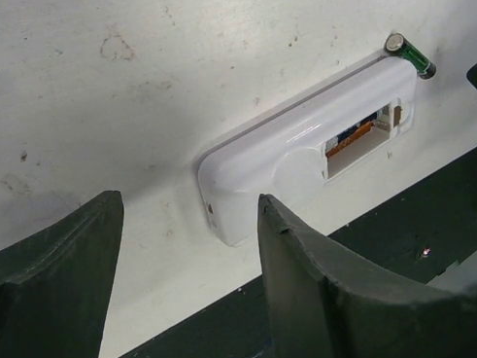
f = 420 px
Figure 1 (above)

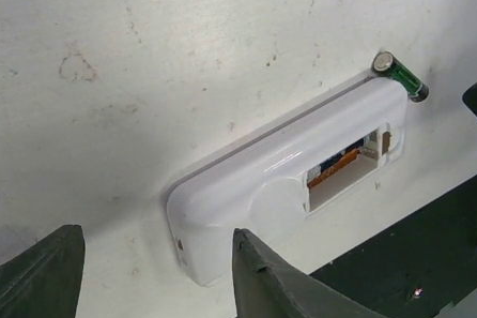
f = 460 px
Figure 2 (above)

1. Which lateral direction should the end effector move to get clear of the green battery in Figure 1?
left
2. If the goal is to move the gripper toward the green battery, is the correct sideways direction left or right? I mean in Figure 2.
right
